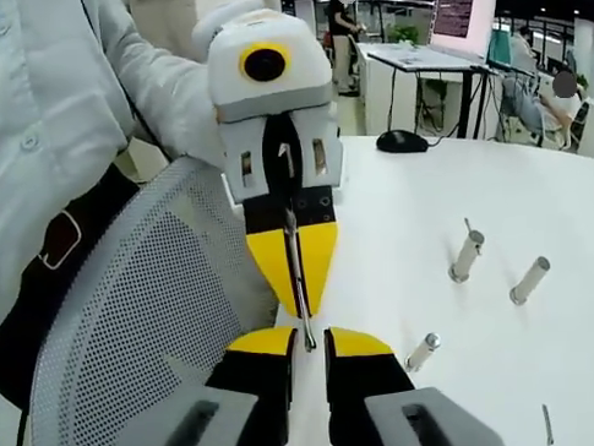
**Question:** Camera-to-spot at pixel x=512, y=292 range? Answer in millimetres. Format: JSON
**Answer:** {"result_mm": 221}

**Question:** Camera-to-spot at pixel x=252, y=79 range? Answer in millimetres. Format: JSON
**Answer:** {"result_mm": 128}

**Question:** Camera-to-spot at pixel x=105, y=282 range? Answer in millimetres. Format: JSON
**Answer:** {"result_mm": 167}

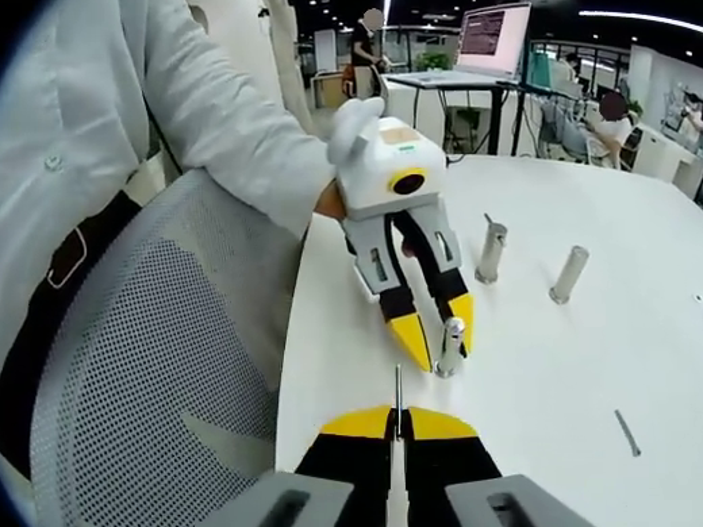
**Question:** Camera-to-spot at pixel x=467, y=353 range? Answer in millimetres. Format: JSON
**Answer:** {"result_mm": 197}

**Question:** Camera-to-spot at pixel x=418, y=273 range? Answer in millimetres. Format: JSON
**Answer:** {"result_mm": 303}

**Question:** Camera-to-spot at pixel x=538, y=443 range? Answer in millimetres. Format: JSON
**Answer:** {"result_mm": 147}

